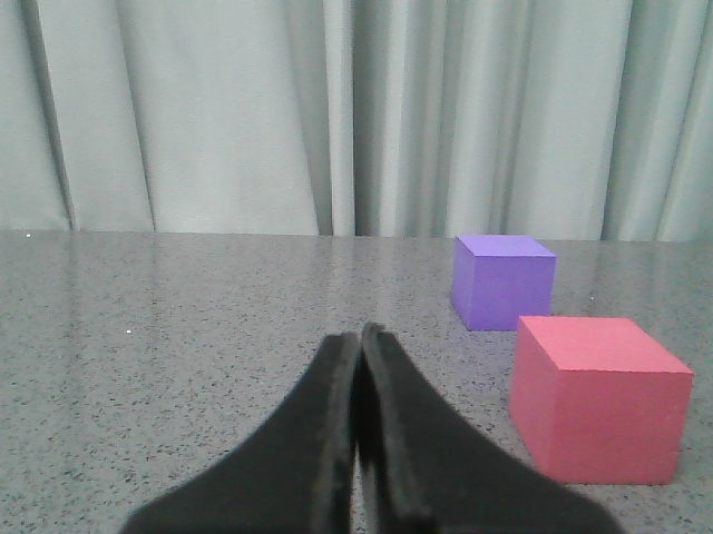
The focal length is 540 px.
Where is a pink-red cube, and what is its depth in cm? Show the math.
Location: (596, 396)
Endpoints: (509, 398), (688, 402)
Size in pixels = sqrt((688 - 509)^2 + (402 - 398)^2) = 179 px
Physical size: about 8.7 cm
Depth = focal length * physical size / size in pixels = 540 * 8.7 / 179 = 26.2 cm
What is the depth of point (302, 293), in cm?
47.9
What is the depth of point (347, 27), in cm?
60.3
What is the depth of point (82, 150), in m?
0.630
